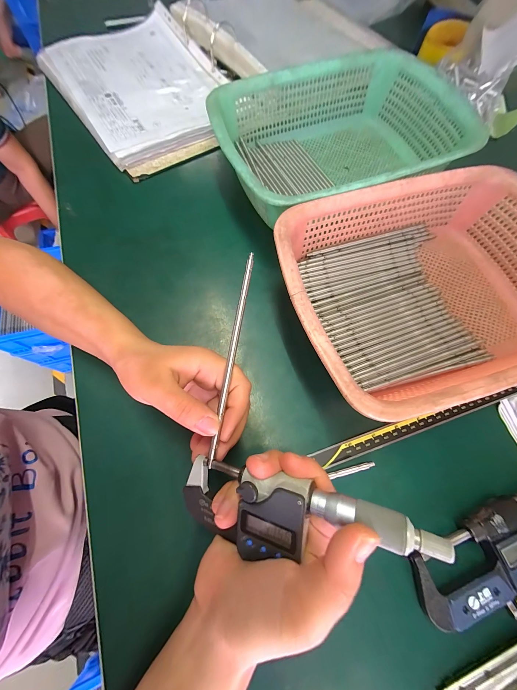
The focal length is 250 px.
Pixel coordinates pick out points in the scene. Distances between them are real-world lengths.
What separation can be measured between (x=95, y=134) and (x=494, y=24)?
65.2 centimetres

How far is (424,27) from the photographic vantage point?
45.3cm

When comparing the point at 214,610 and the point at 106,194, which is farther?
the point at 106,194

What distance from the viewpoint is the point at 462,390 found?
191mm

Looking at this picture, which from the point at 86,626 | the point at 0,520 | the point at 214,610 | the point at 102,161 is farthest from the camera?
the point at 102,161

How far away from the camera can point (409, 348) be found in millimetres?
261

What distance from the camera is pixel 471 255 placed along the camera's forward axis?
31.9 centimetres

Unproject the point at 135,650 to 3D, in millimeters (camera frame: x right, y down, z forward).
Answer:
(-88, 218, 179)

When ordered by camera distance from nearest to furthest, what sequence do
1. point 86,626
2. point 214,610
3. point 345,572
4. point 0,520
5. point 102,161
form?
point 345,572 < point 214,610 < point 0,520 < point 86,626 < point 102,161

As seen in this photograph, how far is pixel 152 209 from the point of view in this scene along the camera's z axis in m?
0.339

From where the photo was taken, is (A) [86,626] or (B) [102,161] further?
(B) [102,161]

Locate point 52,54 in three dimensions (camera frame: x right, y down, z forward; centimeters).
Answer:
(-32.3, -45.4, 39.2)

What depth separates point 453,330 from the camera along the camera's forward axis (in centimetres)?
27.2

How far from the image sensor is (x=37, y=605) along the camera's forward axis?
0.776ft

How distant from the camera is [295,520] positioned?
14.0cm

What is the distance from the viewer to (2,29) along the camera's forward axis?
1.163 metres

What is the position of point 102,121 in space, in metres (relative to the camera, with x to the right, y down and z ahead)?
(-0.222, -0.317, 0.356)

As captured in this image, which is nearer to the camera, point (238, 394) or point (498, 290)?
point (238, 394)

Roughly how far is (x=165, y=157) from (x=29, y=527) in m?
0.463

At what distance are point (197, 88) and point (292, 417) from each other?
0.525 metres

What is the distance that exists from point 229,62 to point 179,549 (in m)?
0.682

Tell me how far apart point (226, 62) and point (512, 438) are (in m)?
0.674

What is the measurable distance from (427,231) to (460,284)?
3.18 inches
